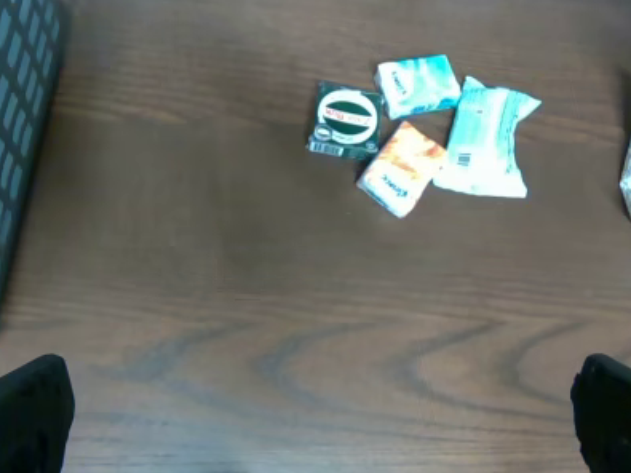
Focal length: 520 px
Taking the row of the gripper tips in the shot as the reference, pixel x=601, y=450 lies below it.
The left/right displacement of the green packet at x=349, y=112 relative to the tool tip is 2.7 centimetres right.
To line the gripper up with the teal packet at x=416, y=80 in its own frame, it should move 9.2 centimetres right and 4.2 centimetres down.
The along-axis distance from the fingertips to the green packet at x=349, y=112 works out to 39.9 centimetres.
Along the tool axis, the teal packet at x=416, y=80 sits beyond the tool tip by 42.6 centimetres.
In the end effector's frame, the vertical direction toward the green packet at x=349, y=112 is down.
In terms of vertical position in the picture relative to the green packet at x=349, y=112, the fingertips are further down.
